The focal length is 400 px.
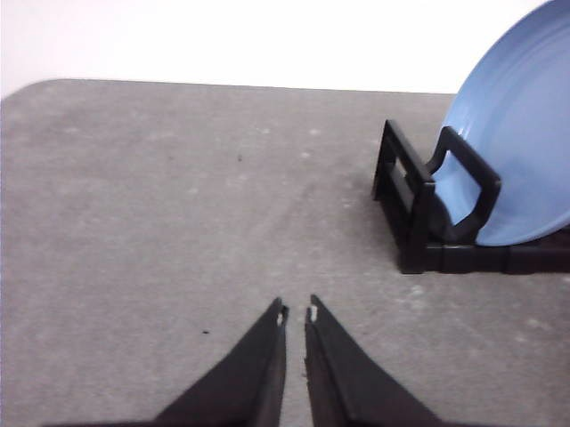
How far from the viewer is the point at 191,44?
0.66 metres

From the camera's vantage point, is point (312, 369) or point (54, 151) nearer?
point (312, 369)

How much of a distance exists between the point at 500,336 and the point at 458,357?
0.125 ft

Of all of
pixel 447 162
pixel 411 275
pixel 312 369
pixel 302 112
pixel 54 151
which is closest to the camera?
pixel 312 369

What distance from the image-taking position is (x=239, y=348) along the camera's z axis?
9.3 cm

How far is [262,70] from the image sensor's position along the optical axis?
69.0cm

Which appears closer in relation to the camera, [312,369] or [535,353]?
[312,369]

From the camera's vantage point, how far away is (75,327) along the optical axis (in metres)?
0.25

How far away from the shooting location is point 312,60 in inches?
26.84

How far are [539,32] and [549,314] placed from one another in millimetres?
227

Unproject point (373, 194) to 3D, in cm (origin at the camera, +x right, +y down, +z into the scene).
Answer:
(7.7, -1.9, 40.2)

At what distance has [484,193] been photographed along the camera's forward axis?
11.58 inches

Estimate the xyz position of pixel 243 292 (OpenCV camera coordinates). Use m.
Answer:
(-0.037, 0.056, 0.285)

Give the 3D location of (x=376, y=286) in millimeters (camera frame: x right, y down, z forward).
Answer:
(58, 54, 297)

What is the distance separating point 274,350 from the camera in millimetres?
92

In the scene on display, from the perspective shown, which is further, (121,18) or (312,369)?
(121,18)

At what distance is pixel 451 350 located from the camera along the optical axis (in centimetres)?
25.2

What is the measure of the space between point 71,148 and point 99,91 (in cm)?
21.8

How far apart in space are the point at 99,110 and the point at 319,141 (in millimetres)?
312

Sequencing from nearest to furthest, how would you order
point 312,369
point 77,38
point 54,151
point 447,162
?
point 312,369
point 447,162
point 54,151
point 77,38

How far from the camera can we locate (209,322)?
0.26 m

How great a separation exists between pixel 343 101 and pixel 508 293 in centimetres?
43.8

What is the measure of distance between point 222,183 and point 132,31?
39.6cm
